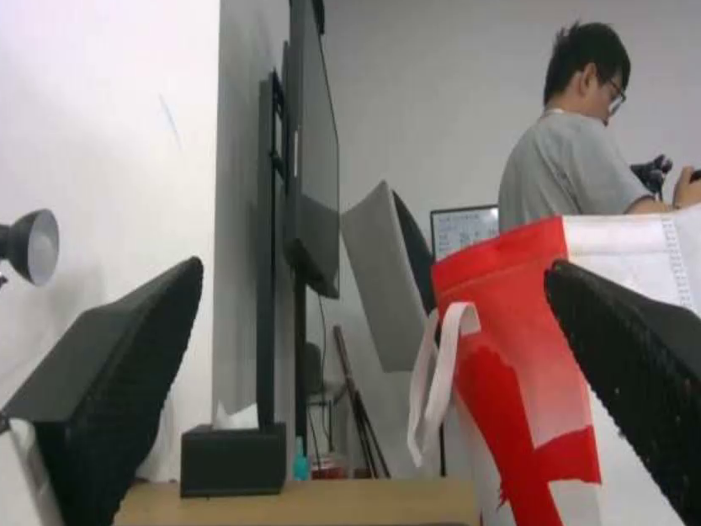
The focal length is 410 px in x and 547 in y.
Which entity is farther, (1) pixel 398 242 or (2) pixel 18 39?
(1) pixel 398 242

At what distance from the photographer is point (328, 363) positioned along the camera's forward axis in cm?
297.7

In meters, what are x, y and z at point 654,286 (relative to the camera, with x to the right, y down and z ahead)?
(0.225, 0.013, 0.304)

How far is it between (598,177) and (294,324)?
107.0 centimetres

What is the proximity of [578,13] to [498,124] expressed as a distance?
33.51 inches

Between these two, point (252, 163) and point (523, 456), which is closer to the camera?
point (523, 456)

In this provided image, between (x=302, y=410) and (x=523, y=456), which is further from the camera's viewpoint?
(x=302, y=410)

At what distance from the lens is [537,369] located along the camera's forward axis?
312 millimetres

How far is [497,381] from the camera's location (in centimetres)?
33.1

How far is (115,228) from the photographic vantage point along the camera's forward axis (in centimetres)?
100.5

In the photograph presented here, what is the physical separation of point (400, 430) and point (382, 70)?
2.052m

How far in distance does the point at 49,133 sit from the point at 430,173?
2417 mm

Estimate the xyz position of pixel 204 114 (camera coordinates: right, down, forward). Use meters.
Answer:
(-0.368, -0.281, 1.029)

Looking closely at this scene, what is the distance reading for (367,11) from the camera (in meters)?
3.297

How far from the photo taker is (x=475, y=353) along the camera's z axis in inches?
13.58

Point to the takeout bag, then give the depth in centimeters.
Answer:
(540, 374), 31.1 centimeters

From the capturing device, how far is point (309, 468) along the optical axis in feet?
4.109

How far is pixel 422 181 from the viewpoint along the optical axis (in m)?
3.023
